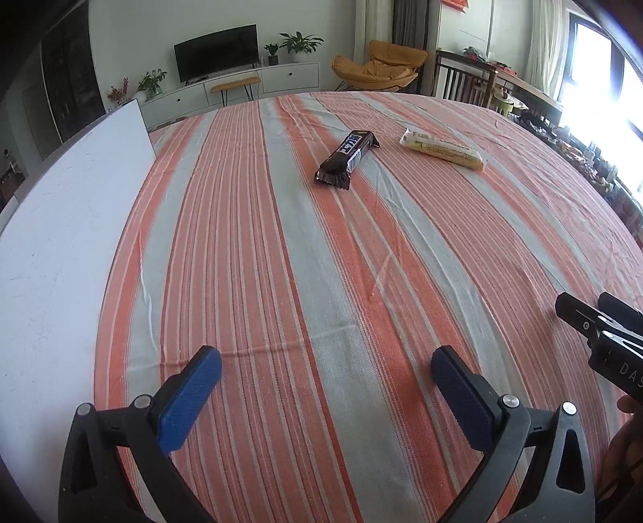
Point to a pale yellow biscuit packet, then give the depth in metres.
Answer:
[442,149], 0.225 metres

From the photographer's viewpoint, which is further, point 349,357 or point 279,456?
point 349,357

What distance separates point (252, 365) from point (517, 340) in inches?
5.93

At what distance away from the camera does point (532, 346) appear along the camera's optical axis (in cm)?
10.8

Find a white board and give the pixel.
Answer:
(60, 241)

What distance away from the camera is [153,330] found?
11.8cm

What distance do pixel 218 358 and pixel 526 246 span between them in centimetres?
23.7

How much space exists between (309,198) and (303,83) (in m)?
2.664

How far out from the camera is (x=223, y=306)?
0.129 m

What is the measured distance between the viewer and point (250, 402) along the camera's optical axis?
99mm

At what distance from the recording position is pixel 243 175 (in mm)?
209

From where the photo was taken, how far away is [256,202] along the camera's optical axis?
0.183 meters

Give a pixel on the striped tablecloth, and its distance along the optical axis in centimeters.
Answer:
[362,282], 13.8 centimeters

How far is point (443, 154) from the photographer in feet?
0.745

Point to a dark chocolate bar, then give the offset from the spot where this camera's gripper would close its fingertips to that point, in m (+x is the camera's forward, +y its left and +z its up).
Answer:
(348, 158), offset (0.059, -0.020, 0.133)

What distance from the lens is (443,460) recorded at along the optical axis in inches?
3.14

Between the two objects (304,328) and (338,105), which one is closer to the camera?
(304,328)

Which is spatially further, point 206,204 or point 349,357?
point 206,204

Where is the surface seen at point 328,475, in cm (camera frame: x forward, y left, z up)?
(8.0, -0.1, -8.4)

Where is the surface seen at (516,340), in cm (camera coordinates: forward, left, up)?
(11.2, -11.5, -3.8)

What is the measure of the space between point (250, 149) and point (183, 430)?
0.269 m
